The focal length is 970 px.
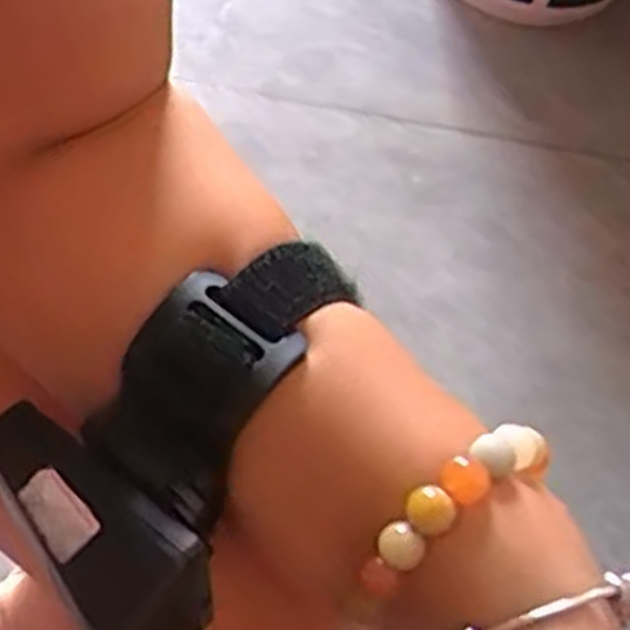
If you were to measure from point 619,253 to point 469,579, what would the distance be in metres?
0.748

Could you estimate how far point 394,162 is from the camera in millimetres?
934

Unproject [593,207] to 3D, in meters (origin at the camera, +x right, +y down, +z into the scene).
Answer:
(0.251, -0.101, 0.931)

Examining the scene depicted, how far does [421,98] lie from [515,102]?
0.308 ft

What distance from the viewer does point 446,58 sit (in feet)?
3.257

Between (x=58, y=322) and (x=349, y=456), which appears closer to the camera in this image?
(x=349, y=456)

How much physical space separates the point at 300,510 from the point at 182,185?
87 mm

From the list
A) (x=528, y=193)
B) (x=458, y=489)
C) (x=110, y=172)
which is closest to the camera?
(x=458, y=489)

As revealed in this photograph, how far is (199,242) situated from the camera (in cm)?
24.8

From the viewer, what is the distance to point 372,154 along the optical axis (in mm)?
940

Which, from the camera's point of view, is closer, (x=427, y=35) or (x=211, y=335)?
(x=211, y=335)

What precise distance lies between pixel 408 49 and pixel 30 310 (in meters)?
0.783

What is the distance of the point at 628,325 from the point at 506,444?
70.7cm

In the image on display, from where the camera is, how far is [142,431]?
247mm

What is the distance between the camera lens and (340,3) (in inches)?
39.64

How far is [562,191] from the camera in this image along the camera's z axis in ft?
3.098

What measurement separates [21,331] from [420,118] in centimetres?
72.1

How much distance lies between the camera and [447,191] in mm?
929

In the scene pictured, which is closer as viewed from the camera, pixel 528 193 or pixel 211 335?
pixel 211 335

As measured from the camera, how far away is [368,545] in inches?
8.84

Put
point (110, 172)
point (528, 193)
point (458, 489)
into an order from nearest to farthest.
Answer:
point (458, 489), point (110, 172), point (528, 193)

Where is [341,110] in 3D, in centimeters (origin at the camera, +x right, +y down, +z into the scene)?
(2.5, -20.2, 95.0)

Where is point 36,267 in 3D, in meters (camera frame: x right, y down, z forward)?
(-0.076, -0.013, 0.256)
